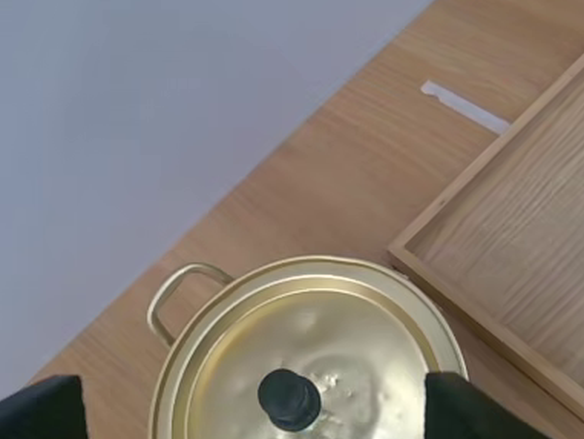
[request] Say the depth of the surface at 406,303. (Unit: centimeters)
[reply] 30.2cm
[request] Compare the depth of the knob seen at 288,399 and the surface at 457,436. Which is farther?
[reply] The knob seen at 288,399
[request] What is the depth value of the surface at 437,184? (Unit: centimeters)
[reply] 42.0cm
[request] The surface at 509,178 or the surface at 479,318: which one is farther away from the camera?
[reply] The surface at 509,178
